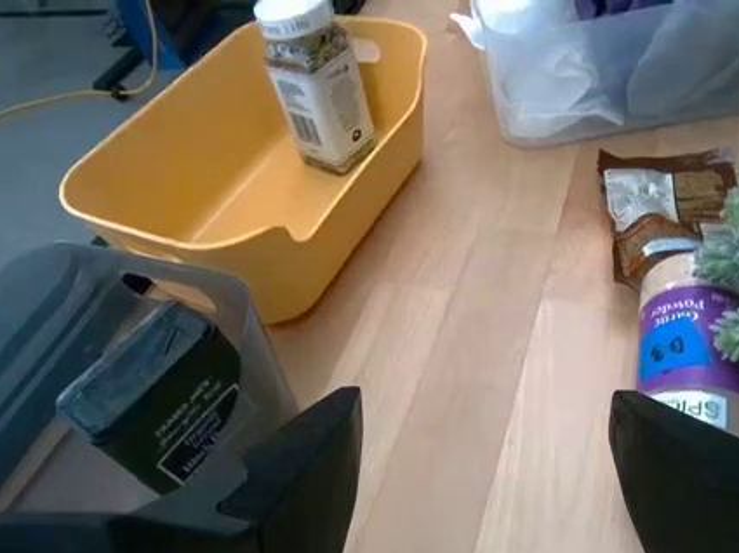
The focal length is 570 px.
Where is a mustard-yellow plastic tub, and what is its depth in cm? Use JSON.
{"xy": [190, 166], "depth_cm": 36.4}
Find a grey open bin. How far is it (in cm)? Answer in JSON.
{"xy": [51, 313], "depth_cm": 28.0}
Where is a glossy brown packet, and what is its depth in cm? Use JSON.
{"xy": [663, 192], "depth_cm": 33.1}
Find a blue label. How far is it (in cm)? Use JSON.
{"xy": [691, 339], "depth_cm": 21.8}
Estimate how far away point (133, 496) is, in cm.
26.9
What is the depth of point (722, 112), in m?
0.365
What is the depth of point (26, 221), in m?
1.853
